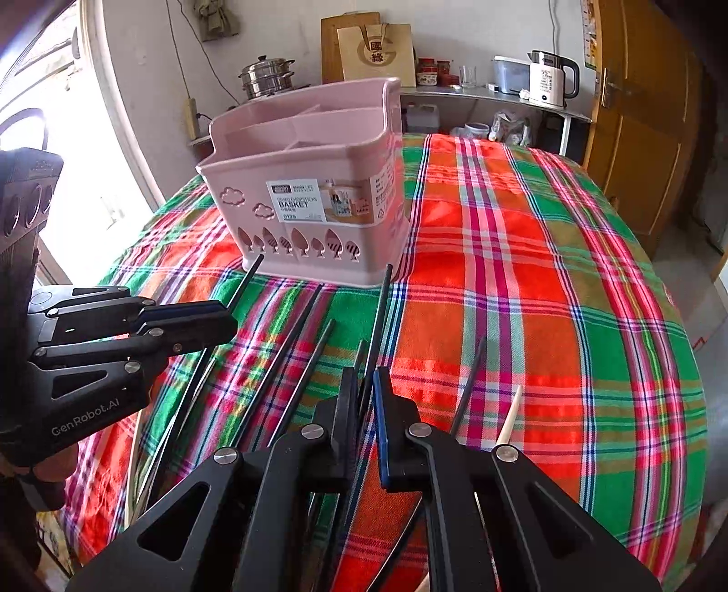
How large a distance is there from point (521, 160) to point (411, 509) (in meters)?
0.470

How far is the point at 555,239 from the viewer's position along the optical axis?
22.1 centimetres

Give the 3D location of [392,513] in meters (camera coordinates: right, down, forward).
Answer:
(0.016, 0.106, 0.114)

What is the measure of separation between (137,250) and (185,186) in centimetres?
21.8

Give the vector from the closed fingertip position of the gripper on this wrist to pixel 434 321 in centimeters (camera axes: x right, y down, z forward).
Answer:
(4.7, -2.6, 5.5)

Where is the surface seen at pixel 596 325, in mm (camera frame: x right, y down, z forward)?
(178, 15, 156)

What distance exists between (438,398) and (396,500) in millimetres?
63

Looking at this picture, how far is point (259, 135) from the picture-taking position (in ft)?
0.600

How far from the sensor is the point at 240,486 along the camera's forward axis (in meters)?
0.061

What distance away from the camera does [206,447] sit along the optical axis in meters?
0.145

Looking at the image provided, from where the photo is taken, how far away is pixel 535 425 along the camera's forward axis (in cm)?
12.8

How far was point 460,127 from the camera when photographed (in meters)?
1.186

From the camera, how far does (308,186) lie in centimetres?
16.2

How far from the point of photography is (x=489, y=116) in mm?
1083

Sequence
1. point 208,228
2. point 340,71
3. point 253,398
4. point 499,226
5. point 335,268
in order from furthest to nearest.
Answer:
point 340,71, point 208,228, point 499,226, point 335,268, point 253,398

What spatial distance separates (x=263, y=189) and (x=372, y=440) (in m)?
0.173

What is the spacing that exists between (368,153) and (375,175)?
0.016 metres

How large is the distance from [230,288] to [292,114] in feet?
0.549

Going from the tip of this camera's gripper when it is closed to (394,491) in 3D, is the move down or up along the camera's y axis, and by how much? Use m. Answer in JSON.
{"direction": "down", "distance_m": 0.017}

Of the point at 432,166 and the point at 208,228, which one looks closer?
the point at 208,228

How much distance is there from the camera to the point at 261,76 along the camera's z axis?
36.15 inches

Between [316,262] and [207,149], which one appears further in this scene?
[207,149]

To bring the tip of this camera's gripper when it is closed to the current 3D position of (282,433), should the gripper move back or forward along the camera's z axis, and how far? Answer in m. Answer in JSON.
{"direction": "forward", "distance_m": 0.019}

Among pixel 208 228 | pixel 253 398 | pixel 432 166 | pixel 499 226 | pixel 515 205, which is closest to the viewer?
pixel 253 398

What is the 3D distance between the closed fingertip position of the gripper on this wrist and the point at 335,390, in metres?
0.042

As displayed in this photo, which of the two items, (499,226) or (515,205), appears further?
(515,205)

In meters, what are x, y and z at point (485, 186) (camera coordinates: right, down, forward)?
(0.151, -0.146, 0.298)
